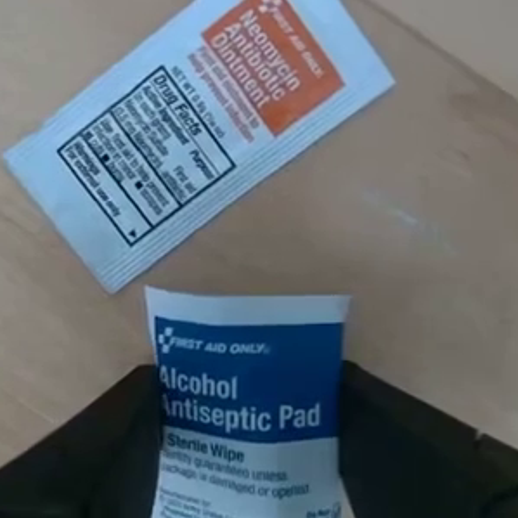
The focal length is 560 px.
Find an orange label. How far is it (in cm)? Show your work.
Pixel: (260, 40)
Opposite edges: (238, 83), (310, 31)
Apparent size = √((310 - 238)² + (83 - 31)²) = 89 px
Physical size ≈ 1.4 cm
Depth = focal length × physical size / apparent size = 560 × 1.4 / 89 = 8.8 cm
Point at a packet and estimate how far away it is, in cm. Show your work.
Pixel: (253, 73)
Opposite edges: (144, 43), (250, 186)
Apparent size = √((250 - 144)² + (186 - 43)²) = 178 px
Physical size ≈ 2.8 cm
Depth = focal length × physical size / apparent size = 560 × 2.8 / 178 = 8.8 cm
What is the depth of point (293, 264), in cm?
9.6
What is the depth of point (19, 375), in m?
0.101
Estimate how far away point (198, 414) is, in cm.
9.6
